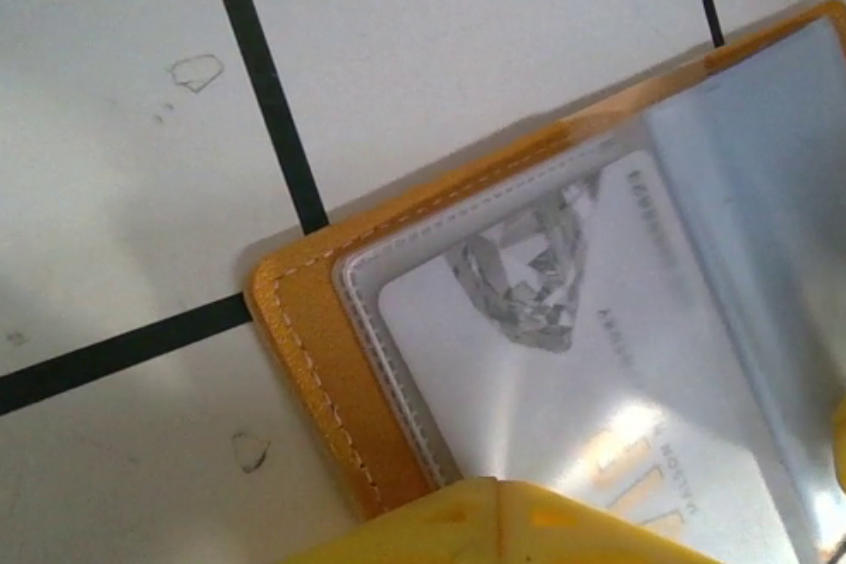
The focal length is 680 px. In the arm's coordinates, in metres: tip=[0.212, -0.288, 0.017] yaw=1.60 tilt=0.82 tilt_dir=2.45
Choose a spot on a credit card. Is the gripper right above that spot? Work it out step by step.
Credit card: at (570, 369)
Going straight down, the gripper lands at: (456, 504)
Error right in the picture ~ 0.014 m
Error up in the picture ~ 0.020 m
Picture right, in the arm's axes = (cos(yaw), sin(yaw)) = (cos(1.60), sin(1.60)) = (-0.029, 1.000)
Picture up, in the arm's axes = (-sin(yaw), cos(yaw)) = (-1.000, -0.029)
Move = error right * picture right + error up * picture up = 0.014 * (-0.029, 1.000) + 0.020 * (-1.000, -0.029) = (-0.020, 0.013) m
Goal = tip + move = (0.212, -0.288) + (-0.020, 0.013) = (0.192, -0.275) m
Distance to move = sqrt((-0.020)**2 + 0.013**2) = 0.024 m
Lined up (within 0.02 m)? 0.024 >= 0.02, so no
